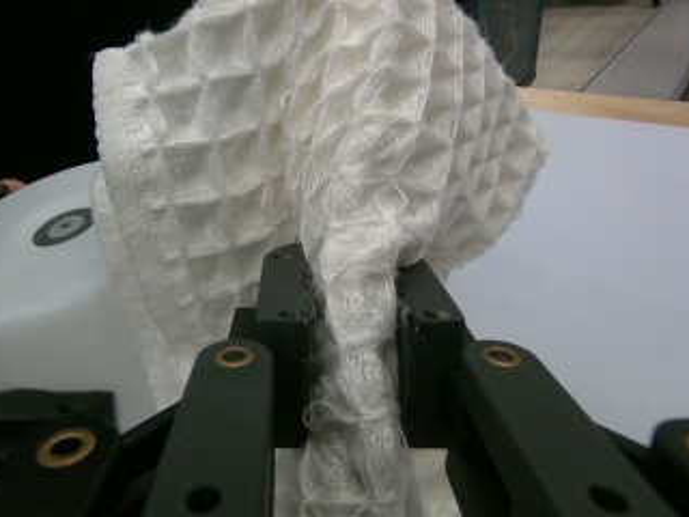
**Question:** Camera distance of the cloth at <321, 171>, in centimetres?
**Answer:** 9.3 cm.

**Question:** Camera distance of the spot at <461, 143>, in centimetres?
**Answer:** 10.3 cm.

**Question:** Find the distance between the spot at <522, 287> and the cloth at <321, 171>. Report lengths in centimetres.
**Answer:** 19.0 cm.

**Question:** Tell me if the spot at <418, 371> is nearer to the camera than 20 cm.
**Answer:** Yes.

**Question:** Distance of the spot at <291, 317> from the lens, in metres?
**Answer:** 0.077 m.

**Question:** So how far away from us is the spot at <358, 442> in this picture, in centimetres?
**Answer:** 7.7 cm.

